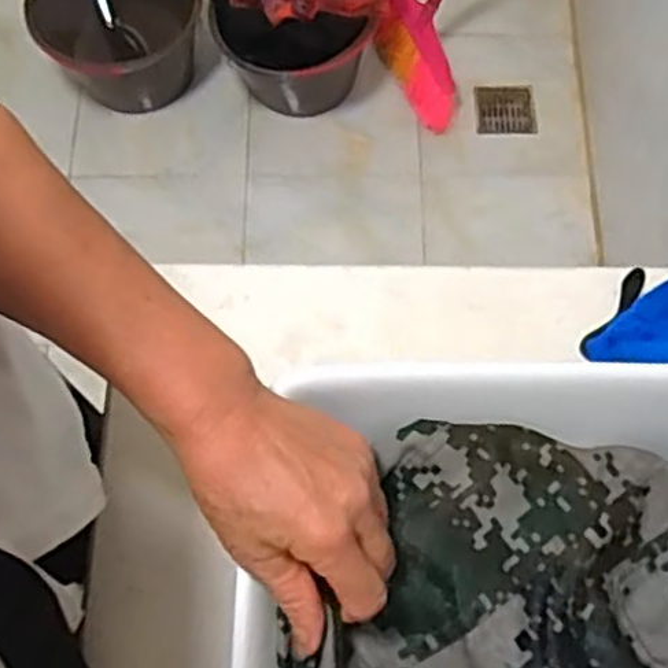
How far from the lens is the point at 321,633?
0.46 metres

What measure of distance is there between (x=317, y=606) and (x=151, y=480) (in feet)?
0.62

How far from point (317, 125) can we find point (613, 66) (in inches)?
20.24

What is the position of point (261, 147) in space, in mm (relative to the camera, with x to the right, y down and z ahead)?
(-126, -327, 1570)

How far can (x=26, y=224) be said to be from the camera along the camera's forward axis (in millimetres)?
422

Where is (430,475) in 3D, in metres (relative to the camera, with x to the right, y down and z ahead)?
(0.054, 0.078, 0.499)

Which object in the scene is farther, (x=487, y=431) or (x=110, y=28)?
(x=110, y=28)

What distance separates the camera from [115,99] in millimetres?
1581

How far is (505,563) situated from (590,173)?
47.00 inches

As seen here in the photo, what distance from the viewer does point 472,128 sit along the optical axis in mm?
1584

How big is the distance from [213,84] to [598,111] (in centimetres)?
67.8

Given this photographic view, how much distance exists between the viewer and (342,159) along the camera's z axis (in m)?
1.55

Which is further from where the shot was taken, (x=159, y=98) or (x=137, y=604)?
(x=159, y=98)

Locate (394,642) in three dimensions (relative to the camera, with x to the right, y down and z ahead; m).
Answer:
(0.032, 0.162, 0.481)

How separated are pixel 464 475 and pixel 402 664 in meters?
0.10

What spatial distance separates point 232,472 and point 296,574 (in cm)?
6.2

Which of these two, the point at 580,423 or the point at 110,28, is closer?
the point at 580,423

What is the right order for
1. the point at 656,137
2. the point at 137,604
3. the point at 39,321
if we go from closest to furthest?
the point at 39,321, the point at 137,604, the point at 656,137

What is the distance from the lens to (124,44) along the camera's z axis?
1458mm

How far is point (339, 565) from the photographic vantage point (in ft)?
1.40

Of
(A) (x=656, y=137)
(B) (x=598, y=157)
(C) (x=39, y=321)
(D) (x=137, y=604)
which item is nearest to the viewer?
(C) (x=39, y=321)

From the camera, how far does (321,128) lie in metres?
1.57

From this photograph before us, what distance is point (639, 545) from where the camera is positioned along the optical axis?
0.49m
